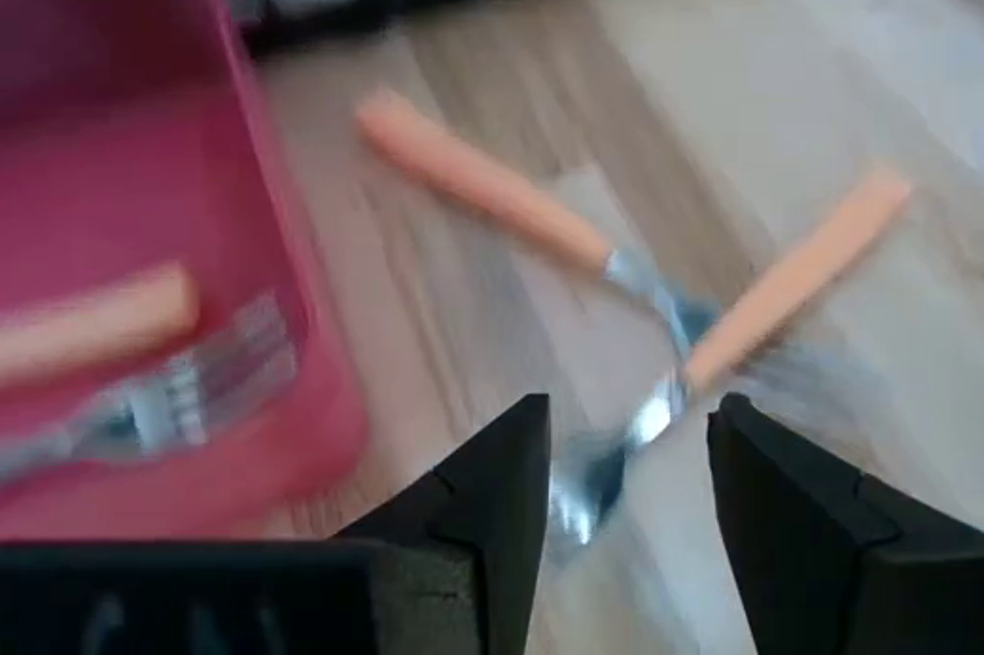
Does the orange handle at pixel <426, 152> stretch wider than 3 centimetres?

No.

